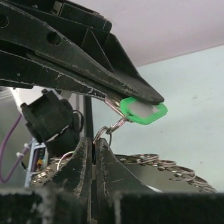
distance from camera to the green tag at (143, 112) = 0.162 m
